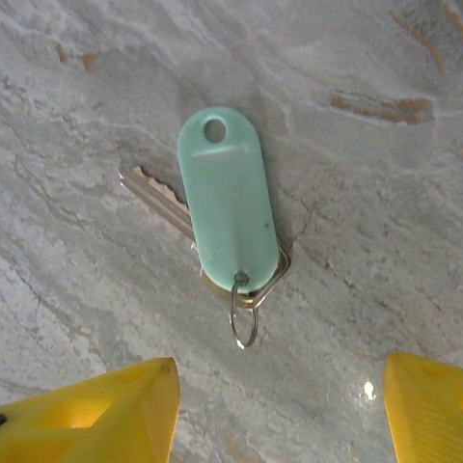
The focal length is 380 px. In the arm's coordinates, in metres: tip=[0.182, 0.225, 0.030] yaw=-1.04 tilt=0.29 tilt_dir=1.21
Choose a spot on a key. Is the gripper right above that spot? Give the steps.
Key: pixel (228, 198)
Going straight down, the gripper lands at: (291, 341)
Offset right in the image ≈ -0.017 m
Offset up in the image ≈ 0.042 m
Image right, in the arm's axes = (cos(yaw), sin(yaw)) = (cos(-1.04), sin(-1.04)) = (0.506, -0.862)
Image up, in the arm's axes = (-sin(yaw), cos(yaw)) = (0.862, 0.506)
Move = offset right × image right + offset up × image up = -0.017 × (0.506, -0.862) + 0.042 × (0.862, 0.506) = (0.028, 0.036) m
Goal = tip + move = (0.182, 0.225) + (0.028, 0.036) = (0.210, 0.261) m
Distance to move = √(0.028² + 0.036²) = 0.046 m
Lined up (within 0.02 m)? 0.046 ≥ 0.02, so no
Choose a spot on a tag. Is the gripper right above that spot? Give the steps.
Tag: pixel (226, 165)
Going straight down, the gripper lands at: (291, 341)
Offset right in the image ≈ -0.016 m
Offset up in the image ≈ 0.051 m
Image right, in the arm's axes = (cos(yaw), sin(yaw)) = (cos(-1.04), sin(-1.04)) = (0.506, -0.862)
Image up, in the arm's axes = (-sin(yaw), cos(yaw)) = (0.862, 0.506)
Move = offset right × image right + offset up × image up = -0.016 × (0.506, -0.862) + 0.051 × (0.862, 0.506) = (0.036, 0.040) m
Goal = tip + move = (0.182, 0.225) + (0.036, 0.040) = (0.218, 0.265) m
Distance to move = √(0.036² + 0.040²) = 0.054 m
Lined up (within 0.02 m)? 0.054 ≥ 0.02, so no
